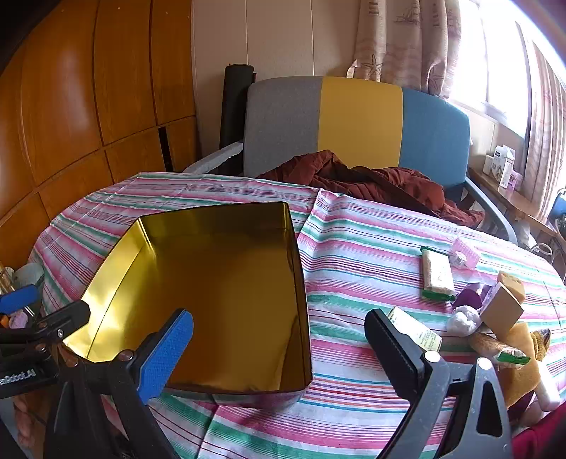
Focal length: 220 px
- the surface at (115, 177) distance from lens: 80.7 cm
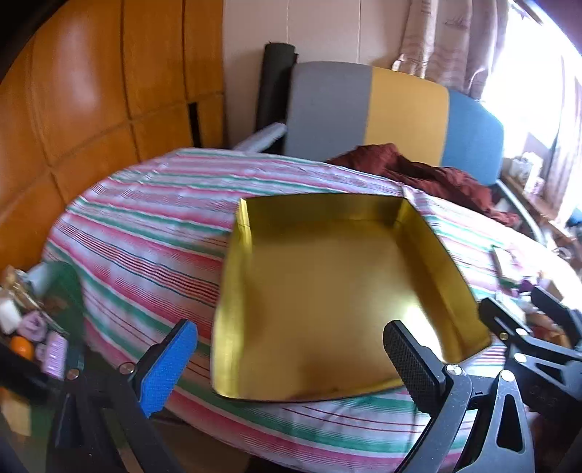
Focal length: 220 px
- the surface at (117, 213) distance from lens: 39.0 cm
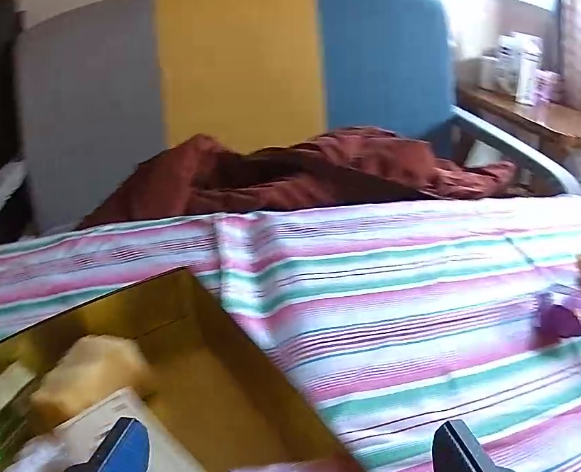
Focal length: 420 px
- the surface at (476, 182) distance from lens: 68.5 cm
